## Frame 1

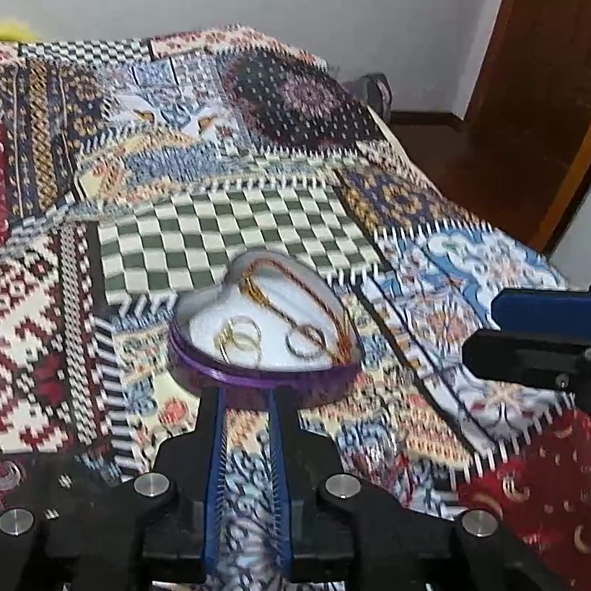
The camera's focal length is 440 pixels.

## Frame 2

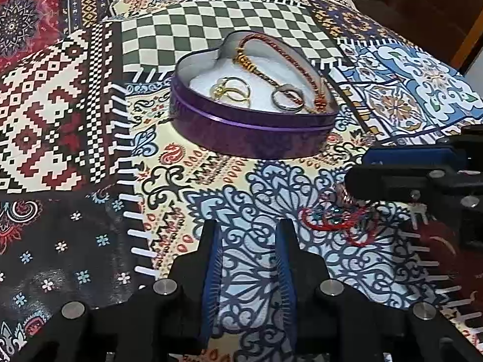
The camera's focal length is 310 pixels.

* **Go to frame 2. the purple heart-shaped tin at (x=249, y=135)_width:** 10.0 centimeters.
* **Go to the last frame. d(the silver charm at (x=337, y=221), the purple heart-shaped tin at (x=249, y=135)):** 6.6 centimeters.
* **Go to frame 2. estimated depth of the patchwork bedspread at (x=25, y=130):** 16.5 centimeters.
